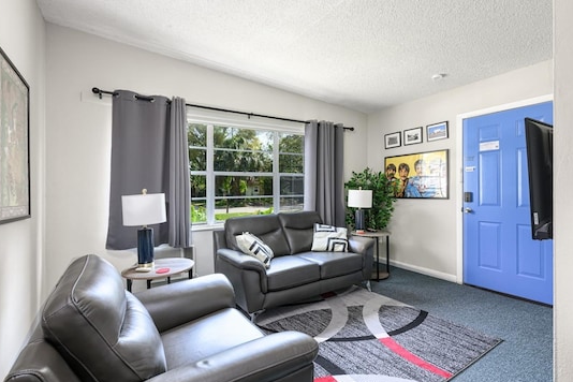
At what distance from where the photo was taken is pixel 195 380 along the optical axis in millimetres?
892

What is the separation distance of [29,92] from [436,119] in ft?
14.1

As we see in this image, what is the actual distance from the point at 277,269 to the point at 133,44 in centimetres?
267

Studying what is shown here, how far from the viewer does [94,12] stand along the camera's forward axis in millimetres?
2289

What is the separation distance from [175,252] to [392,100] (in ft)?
11.8

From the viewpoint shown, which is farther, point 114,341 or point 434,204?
point 434,204

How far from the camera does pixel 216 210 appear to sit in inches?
136

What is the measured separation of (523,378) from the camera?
5.96 feet

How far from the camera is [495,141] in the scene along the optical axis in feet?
10.8

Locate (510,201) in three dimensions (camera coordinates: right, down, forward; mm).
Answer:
(2451, 114, 3186)

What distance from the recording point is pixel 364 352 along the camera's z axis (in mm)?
2067

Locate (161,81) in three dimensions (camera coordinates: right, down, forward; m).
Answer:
(-1.35, -1.18, 2.99)

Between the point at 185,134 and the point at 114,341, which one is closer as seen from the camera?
the point at 114,341

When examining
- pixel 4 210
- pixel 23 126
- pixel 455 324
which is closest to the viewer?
pixel 4 210

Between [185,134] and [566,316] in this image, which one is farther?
[185,134]

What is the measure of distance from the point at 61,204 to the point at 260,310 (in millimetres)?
2070

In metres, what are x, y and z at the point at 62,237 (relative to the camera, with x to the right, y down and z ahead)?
(-2.07, 0.43, 2.50)

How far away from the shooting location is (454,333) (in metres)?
2.37

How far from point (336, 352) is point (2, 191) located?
2312 millimetres

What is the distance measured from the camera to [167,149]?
297 centimetres

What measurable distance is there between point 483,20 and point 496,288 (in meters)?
2.79

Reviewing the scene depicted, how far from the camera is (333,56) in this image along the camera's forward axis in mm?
2937

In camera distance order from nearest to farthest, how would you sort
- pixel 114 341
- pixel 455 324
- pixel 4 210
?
1. pixel 114 341
2. pixel 4 210
3. pixel 455 324
